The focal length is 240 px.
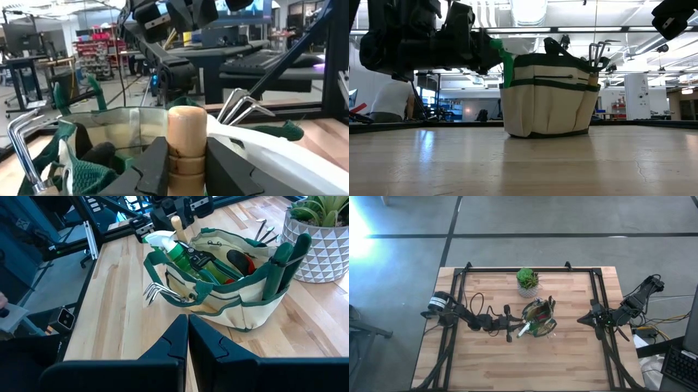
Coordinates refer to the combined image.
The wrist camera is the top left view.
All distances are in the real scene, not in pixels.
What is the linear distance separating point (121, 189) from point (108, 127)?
0.205 m

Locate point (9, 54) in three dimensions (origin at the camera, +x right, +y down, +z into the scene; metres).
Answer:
(-2.619, -0.687, 3.615)

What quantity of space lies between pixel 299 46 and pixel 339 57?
0.087 m

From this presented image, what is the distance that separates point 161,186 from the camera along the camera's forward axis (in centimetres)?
6.6

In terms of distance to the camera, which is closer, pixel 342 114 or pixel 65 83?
pixel 342 114

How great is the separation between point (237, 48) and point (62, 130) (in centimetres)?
88.7

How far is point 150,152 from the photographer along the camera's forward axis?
0.086m

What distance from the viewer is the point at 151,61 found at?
609mm

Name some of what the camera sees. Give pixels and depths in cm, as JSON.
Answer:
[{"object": "bare smooth wooden tool handle", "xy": [186, 166], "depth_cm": 9.4}]

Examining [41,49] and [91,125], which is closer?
[91,125]

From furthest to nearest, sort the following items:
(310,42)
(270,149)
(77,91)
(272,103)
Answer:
(77,91) > (272,103) > (310,42) > (270,149)

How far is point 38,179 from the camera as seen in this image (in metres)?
0.181

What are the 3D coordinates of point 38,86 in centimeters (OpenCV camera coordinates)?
(-218.9, -18.1, 366.2)

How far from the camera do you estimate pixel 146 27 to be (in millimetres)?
415

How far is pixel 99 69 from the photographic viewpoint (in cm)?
514.1

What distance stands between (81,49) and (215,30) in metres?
4.527

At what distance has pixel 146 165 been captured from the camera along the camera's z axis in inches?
2.92

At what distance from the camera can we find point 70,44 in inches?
194.72
